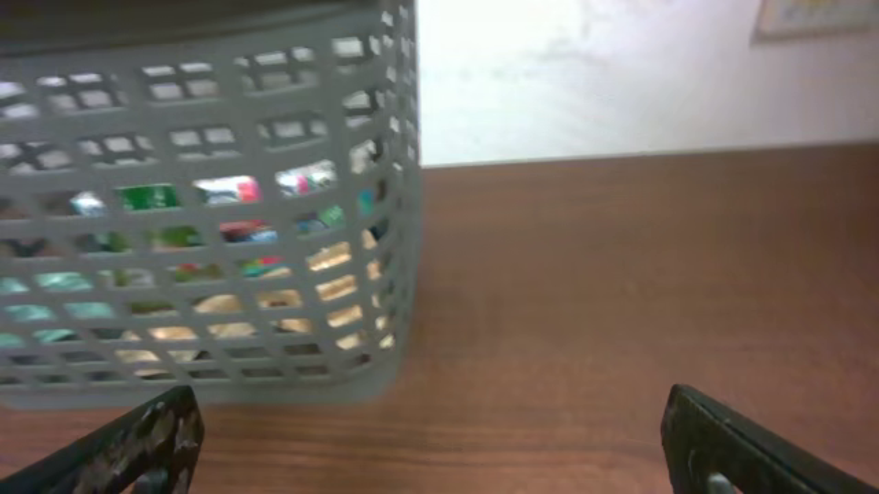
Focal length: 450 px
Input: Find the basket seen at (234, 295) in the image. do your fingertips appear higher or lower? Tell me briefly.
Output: The fingertips are lower in the image.
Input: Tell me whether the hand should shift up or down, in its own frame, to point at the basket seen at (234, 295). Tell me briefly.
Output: It's down.
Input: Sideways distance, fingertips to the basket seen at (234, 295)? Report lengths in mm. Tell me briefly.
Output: Probably 106 mm left.
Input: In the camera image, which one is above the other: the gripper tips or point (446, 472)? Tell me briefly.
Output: In the camera image, the gripper tips are above point (446, 472).
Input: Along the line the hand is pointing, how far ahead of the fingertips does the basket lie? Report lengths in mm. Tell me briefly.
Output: Roughly 128 mm.
